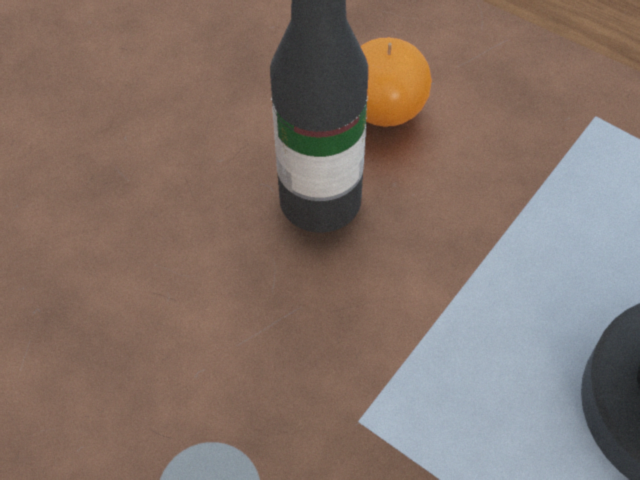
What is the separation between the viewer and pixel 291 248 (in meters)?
0.671

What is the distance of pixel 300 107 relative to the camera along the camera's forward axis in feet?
1.852

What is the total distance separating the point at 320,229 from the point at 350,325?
0.077 meters

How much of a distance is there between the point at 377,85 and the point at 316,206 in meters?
0.103

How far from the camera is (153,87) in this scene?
0.751 m

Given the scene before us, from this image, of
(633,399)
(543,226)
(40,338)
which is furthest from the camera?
(543,226)

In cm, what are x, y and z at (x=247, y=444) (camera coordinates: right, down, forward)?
(-4.5, 12.8, 59.5)

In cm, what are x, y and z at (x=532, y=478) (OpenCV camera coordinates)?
(13.0, 14.6, 58.2)

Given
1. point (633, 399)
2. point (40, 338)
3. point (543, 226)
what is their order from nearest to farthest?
point (633, 399)
point (40, 338)
point (543, 226)

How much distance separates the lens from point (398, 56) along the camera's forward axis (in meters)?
0.686

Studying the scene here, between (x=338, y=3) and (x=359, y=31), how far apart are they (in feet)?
0.880

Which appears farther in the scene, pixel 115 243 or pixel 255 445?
pixel 115 243

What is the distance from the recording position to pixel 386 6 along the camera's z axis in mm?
796

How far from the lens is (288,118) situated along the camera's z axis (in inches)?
22.85

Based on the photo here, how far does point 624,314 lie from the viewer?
604 mm

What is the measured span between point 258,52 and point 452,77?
0.157 m

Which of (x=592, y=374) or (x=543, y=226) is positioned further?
(x=543, y=226)

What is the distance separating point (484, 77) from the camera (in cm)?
75.4

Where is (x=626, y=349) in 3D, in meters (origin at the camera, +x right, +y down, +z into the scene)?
(0.190, 0.068, 0.589)

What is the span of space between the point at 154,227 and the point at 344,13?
232mm

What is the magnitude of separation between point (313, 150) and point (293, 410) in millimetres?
166

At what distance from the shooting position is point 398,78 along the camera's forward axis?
0.681m
